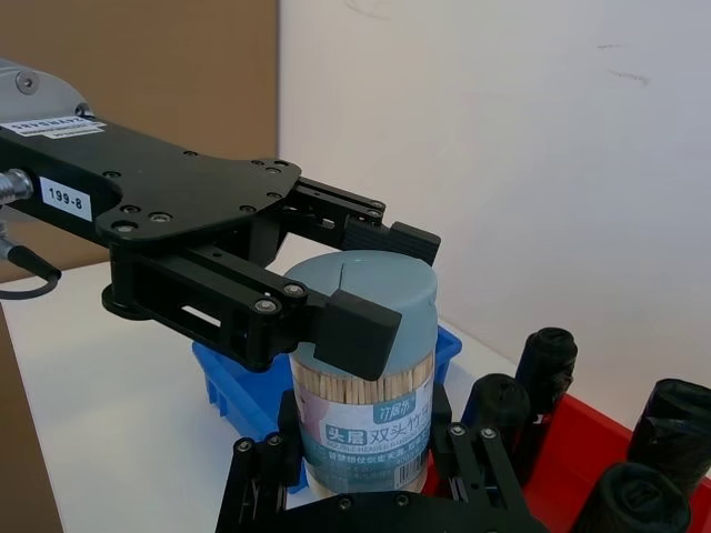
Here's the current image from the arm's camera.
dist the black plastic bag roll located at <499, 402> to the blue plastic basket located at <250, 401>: 8.3 in.
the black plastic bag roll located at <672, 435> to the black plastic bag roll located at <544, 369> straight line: 3.4 in.
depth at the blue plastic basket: 14.8 in.
